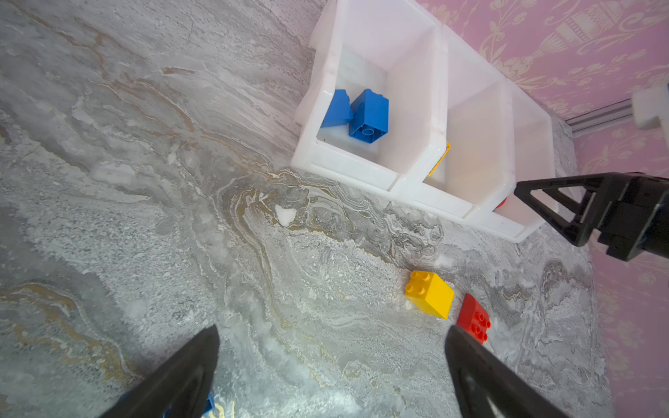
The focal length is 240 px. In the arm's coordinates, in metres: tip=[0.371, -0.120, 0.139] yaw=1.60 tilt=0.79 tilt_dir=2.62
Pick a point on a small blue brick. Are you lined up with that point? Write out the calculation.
Small blue brick: at (340, 114)
Where the gripper would land if lowered vertically: (260, 293)
Gap right in the image ~ 0.069 m
Gap up in the image ~ 0.166 m
Image right, in the arm's axes = (cos(yaw), sin(yaw)) = (cos(1.60), sin(1.60)) = (-0.029, 1.000)
Image up, in the arm's axes = (-sin(yaw), cos(yaw)) = (-1.000, -0.029)
Move = gap right * image right + gap up * image up = 0.069 * (-0.029, 1.000) + 0.166 * (-1.000, -0.029) = (-0.168, 0.064) m
Goal = tip + move = (0.371, -0.120) + (-0.168, 0.064) = (0.203, -0.056) m
Distance to move = sqrt((-0.168)**2 + 0.064**2) = 0.180 m
Lined up (within 0.02 m)? 0.180 >= 0.02, so no
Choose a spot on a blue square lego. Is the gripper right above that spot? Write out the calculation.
Blue square lego: at (368, 126)
Where the gripper would land if lowered vertically: (260, 293)
Gap right in the image ~ 0.100 m
Gap up in the image ~ 0.156 m
Image right, in the arm's axes = (cos(yaw), sin(yaw)) = (cos(1.60), sin(1.60)) = (-0.029, 1.000)
Image up, in the arm's axes = (-sin(yaw), cos(yaw)) = (-1.000, -0.029)
Move = gap right * image right + gap up * image up = 0.100 * (-0.029, 1.000) + 0.156 * (-1.000, -0.029) = (-0.159, 0.095) m
Goal = tip + move = (0.371, -0.120) + (-0.159, 0.095) = (0.212, -0.025) m
Distance to move = sqrt((-0.159)**2 + 0.095**2) = 0.185 m
Lined up (within 0.02 m)? 0.185 >= 0.02, so no
